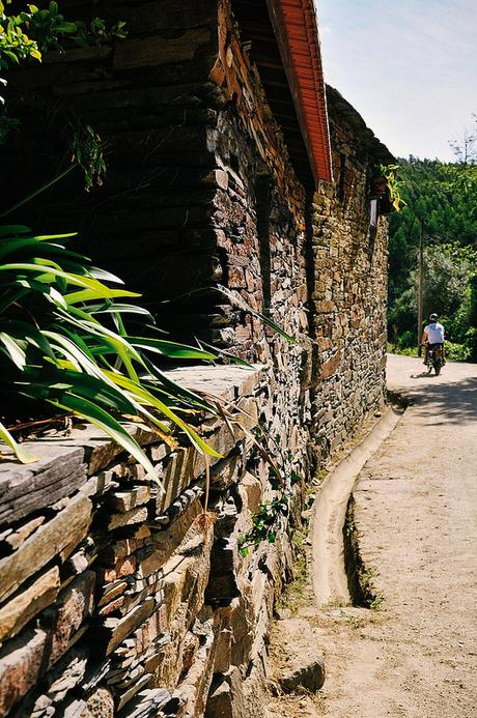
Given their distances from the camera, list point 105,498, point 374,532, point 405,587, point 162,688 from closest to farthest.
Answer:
point 105,498 → point 162,688 → point 405,587 → point 374,532

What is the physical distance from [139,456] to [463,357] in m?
23.3

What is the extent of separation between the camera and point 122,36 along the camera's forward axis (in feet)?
8.98

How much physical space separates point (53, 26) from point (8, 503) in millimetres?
1837

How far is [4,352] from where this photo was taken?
139cm

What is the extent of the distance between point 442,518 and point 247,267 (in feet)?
13.5

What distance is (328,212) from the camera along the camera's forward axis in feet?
27.0

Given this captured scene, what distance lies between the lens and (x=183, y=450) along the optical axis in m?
1.69

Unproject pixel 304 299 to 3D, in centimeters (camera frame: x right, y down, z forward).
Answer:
(74, -67, 731)

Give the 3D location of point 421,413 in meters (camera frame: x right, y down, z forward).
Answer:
(3.32, 1.00, 11.71)

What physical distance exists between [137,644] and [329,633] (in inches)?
136

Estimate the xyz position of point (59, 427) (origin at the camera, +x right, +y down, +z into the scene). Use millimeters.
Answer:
(-400, 153, 1444)

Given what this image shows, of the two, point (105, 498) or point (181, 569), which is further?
point (181, 569)

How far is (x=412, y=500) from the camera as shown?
707cm

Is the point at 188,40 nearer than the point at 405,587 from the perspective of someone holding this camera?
Yes

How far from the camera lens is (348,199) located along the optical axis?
32.0 ft

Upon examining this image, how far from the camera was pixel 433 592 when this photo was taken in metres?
5.11

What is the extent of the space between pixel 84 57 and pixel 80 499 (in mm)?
2629

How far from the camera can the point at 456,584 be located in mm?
5195

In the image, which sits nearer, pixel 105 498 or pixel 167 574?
pixel 105 498

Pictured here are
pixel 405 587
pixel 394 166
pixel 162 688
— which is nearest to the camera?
pixel 162 688

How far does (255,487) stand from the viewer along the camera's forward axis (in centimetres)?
308

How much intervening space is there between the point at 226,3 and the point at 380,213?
387 inches
